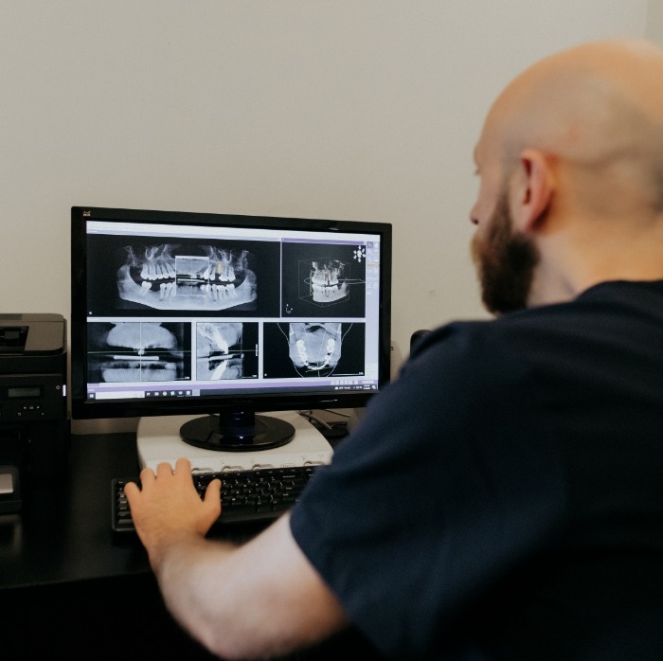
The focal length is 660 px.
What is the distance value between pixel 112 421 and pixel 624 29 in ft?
5.56

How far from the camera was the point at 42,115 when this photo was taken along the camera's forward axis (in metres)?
1.35

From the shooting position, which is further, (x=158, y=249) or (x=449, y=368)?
(x=158, y=249)

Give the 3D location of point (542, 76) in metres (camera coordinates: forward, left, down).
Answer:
(0.75, -0.24, -0.29)

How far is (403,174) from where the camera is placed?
162 cm

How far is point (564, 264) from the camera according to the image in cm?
71

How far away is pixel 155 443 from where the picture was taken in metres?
1.25

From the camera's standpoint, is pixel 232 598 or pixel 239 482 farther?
pixel 239 482

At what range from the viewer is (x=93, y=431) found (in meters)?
1.47

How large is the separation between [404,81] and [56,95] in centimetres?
79

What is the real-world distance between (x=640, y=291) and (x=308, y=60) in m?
1.11

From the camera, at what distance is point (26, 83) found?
133 centimetres

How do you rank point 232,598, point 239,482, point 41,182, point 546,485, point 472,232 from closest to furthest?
point 546,485 → point 232,598 → point 239,482 → point 41,182 → point 472,232

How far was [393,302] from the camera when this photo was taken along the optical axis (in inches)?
64.9

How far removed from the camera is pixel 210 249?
1.25m

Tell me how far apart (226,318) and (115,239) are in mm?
250

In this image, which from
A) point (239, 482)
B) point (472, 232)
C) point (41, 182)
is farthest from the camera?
point (472, 232)

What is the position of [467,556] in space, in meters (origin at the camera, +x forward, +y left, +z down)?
(0.53, -0.11, 0.18)

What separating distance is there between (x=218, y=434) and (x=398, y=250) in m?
0.65

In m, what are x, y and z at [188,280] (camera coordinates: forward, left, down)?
(1.24, 0.27, -0.09)

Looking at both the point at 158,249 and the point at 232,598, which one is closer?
the point at 232,598

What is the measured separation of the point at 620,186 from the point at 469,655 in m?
0.48

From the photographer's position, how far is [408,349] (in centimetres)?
168
